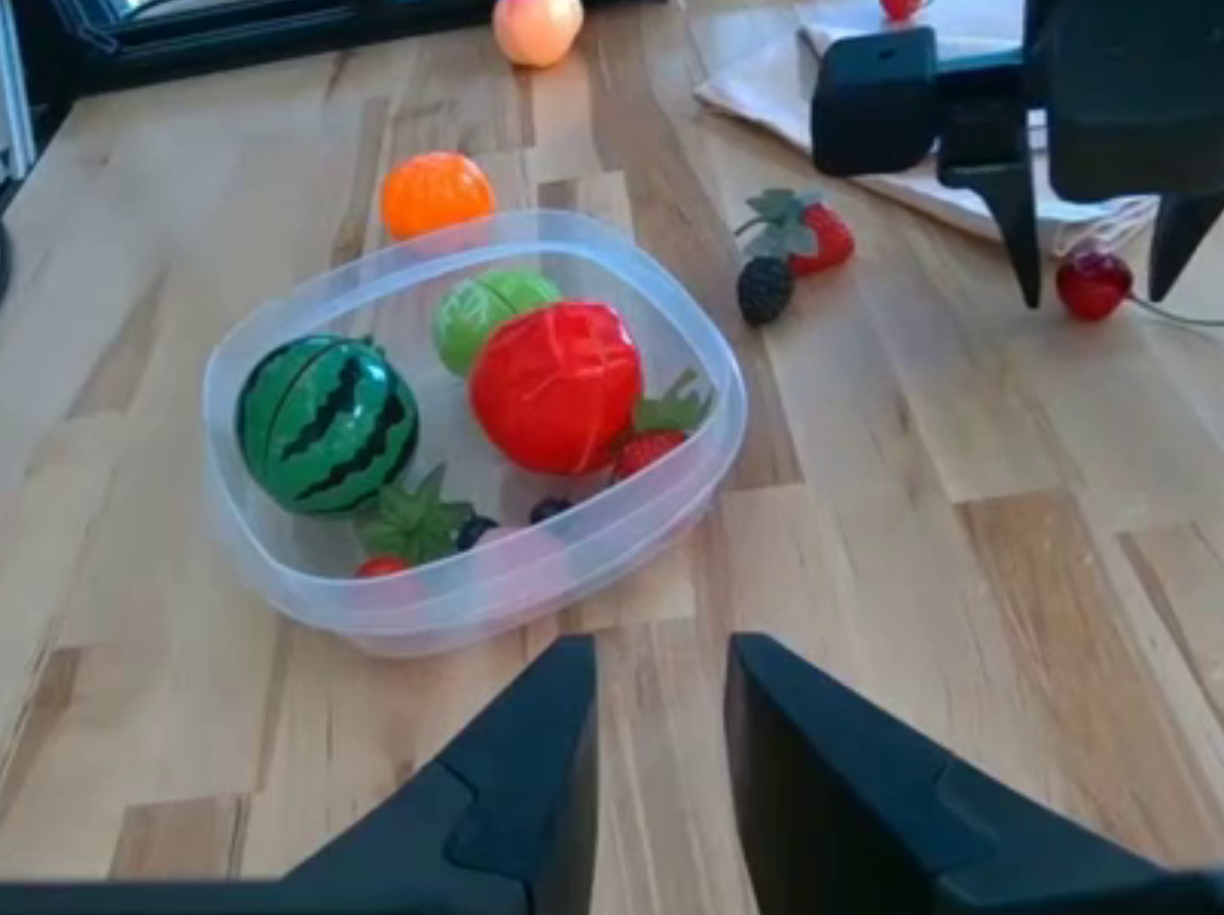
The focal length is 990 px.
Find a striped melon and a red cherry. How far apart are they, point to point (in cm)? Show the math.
Striped melon: pixel (325, 413), depth ≈ 30.3 cm
Red cherry: pixel (1097, 282), depth ≈ 35.5 cm
Gap across the image ≈ 26.9 cm
Depth gap = 35.5 - 30.3 = 5.2 cm
Straight-line distance = sqrt(gap across the image^2 + depth gap^2) = sqrt(26.9^2 + 5.2^2) = 27.4 cm
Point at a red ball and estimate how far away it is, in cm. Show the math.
Location: (557, 385)
Edge pixels: (468, 390), (642, 390)
Size in pixels = 642 - 468 = 174 px
Real size ≈ 5.6 cm
Distance = focal length * real size / size in pixels = 990 * 5.6 / 174 = 31.9 cm
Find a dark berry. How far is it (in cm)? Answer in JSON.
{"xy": [767, 285], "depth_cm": 38.4}
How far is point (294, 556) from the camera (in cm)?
33.1
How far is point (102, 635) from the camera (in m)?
0.33
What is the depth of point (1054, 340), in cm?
36.2
